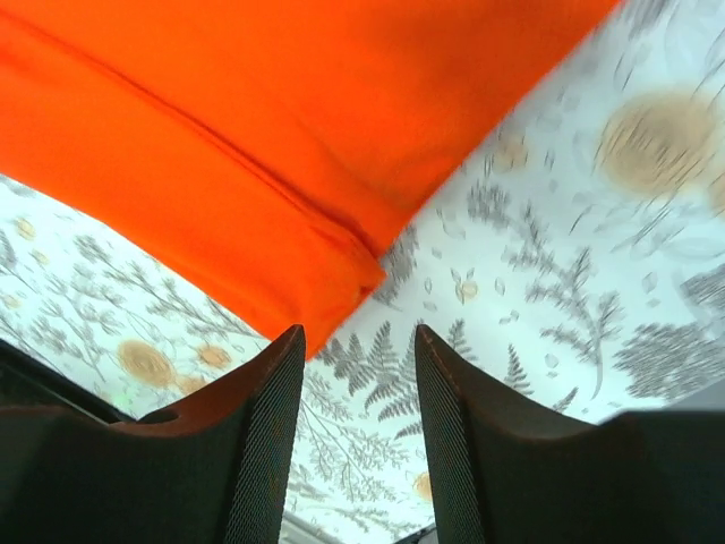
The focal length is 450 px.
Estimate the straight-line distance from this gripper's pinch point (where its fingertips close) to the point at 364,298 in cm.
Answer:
7.3

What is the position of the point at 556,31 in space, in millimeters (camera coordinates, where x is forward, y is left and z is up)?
(144, -63, 80)

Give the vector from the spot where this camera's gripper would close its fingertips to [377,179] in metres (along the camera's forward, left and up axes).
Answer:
(0.039, -0.008, 0.060)

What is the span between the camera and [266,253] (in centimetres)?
22.0

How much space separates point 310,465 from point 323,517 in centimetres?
6.6

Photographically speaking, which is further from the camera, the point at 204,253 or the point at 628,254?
the point at 204,253

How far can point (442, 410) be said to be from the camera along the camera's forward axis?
9.1 centimetres

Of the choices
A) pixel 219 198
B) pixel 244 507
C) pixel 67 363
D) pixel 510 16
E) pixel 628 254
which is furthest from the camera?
pixel 67 363

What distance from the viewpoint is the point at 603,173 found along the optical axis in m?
0.172

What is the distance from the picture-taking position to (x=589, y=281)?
0.647ft

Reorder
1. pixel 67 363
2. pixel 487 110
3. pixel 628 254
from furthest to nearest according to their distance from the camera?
pixel 67 363, pixel 628 254, pixel 487 110

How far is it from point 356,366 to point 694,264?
169mm

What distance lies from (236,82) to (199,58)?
1.7 cm

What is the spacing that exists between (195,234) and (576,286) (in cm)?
18.4

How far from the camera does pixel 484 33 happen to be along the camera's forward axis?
5.79 inches

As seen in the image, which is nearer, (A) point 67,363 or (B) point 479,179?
(B) point 479,179

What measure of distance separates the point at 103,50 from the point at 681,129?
23.1 cm

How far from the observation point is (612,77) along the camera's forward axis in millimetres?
155

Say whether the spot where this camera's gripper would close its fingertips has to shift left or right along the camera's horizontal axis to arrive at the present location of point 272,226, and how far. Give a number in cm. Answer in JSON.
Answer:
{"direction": "left", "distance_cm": 4.2}

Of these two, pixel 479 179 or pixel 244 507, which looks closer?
pixel 244 507

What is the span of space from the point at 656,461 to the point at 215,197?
208 mm

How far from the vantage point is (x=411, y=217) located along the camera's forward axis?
0.648 feet

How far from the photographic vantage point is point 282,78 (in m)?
0.176

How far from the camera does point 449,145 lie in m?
0.173

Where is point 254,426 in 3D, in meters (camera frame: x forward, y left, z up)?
(0.077, 0.019, -0.026)

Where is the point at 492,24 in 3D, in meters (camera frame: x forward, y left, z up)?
(0.145, -0.042, 0.083)

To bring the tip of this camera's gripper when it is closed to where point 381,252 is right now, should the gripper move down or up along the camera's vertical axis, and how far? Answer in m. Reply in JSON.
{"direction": "up", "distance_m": 0.031}
